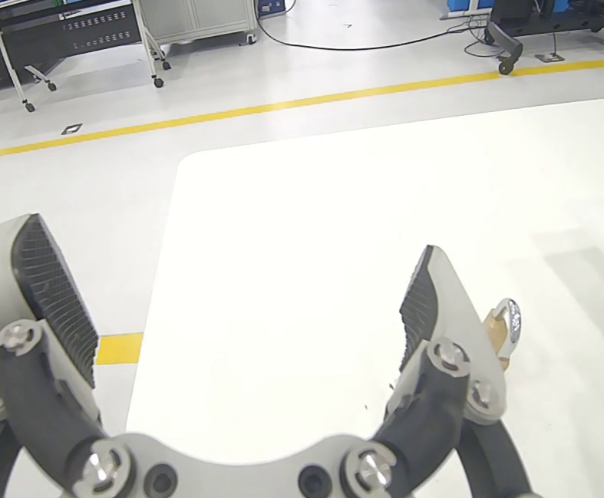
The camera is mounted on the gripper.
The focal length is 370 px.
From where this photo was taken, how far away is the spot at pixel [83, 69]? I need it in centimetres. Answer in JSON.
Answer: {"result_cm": 296.4}
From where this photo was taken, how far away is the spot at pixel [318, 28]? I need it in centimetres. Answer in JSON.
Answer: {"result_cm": 317.1}
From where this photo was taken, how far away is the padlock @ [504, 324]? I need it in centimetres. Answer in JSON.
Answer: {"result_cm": 28.6}
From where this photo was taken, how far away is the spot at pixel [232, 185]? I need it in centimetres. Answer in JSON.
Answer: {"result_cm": 45.5}
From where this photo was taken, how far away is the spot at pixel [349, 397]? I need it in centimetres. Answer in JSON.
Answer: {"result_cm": 28.8}
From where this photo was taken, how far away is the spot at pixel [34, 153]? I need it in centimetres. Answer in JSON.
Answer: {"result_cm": 197.4}
